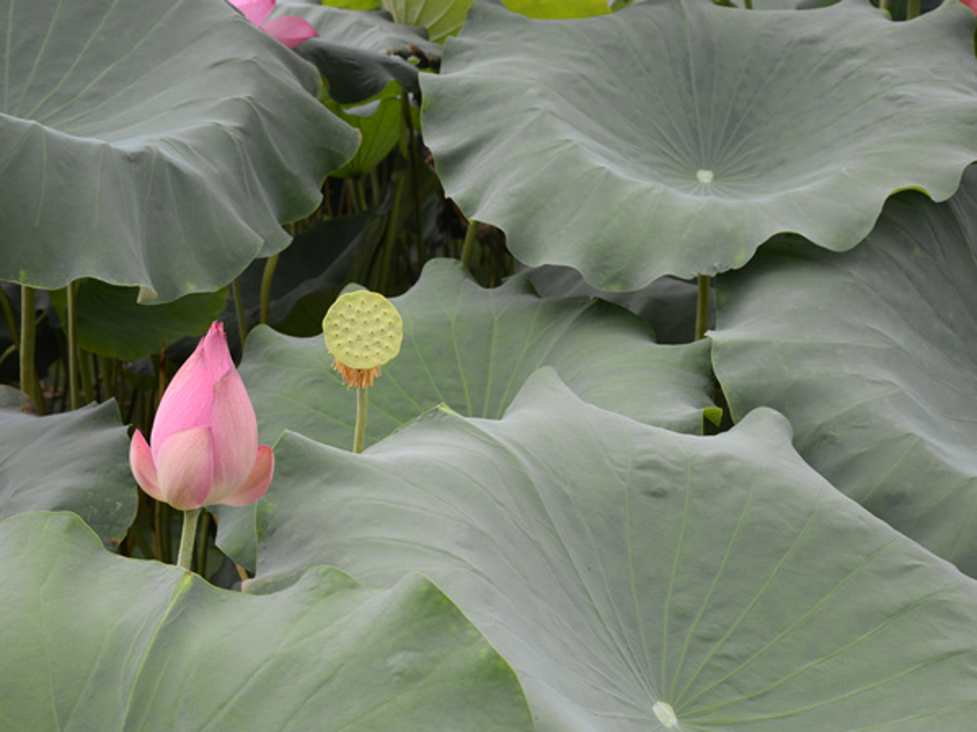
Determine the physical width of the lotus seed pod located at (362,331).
Roughly 2.4 inches.
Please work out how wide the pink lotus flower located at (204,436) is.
Roughly 3.6 inches.
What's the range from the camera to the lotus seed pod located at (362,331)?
Roughly 41.6 inches.
